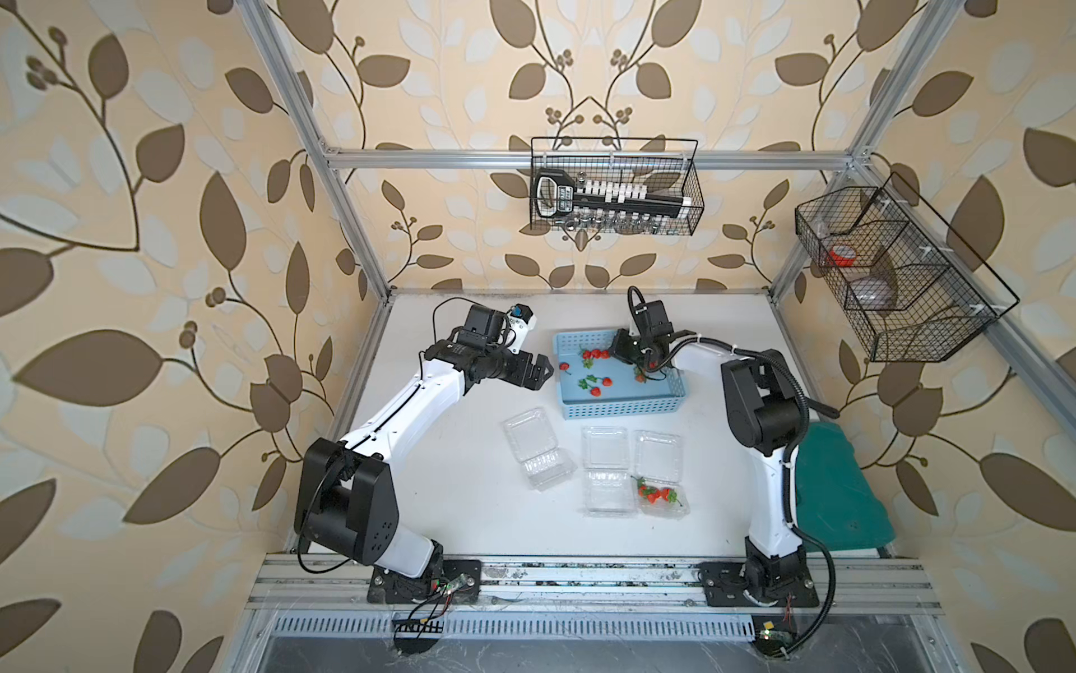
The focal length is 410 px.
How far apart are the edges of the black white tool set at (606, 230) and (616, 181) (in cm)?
11.4
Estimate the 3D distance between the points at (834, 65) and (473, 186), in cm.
79.2
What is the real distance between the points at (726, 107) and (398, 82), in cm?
67.9
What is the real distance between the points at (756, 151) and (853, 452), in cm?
68.6
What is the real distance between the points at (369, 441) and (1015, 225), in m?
0.978
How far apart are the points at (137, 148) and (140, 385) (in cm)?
31.4
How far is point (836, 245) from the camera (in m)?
0.897
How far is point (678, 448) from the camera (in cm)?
92.1
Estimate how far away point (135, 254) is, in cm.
54.9
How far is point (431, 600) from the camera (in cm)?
72.5
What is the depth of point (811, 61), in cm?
80.3
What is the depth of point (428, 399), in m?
0.534
